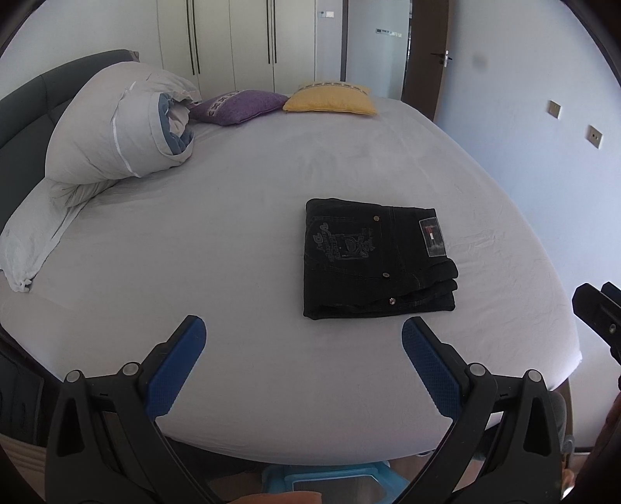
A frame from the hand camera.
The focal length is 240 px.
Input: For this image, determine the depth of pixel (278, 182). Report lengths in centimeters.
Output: Roughly 43.9 centimeters.
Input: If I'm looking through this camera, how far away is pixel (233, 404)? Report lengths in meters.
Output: Looks like 0.222 meters.
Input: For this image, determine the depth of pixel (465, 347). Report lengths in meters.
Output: That's 0.246 meters.
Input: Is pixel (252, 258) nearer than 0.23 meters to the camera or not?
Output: no
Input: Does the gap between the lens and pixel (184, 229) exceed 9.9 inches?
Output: yes
